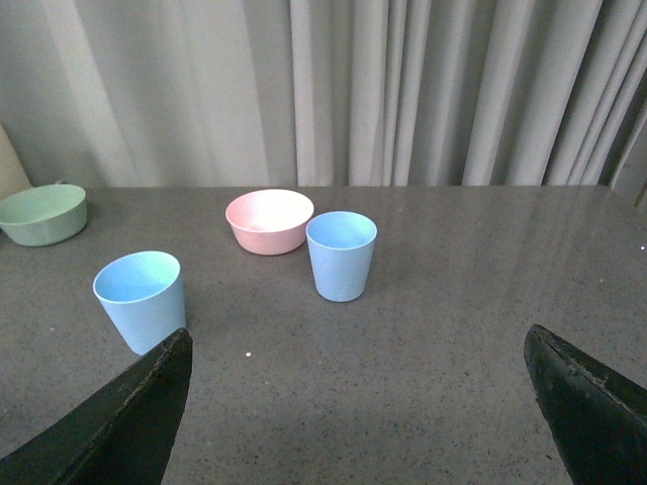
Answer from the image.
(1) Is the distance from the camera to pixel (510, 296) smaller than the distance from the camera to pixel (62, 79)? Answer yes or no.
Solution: Yes
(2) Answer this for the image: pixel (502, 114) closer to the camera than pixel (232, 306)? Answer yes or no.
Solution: No
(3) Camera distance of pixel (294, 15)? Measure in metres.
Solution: 0.550 m
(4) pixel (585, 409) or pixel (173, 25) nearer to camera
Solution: Pixel (585, 409)
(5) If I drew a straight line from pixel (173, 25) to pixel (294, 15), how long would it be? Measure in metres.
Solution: 0.185 m
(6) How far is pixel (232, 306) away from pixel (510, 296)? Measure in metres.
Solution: 0.323 m
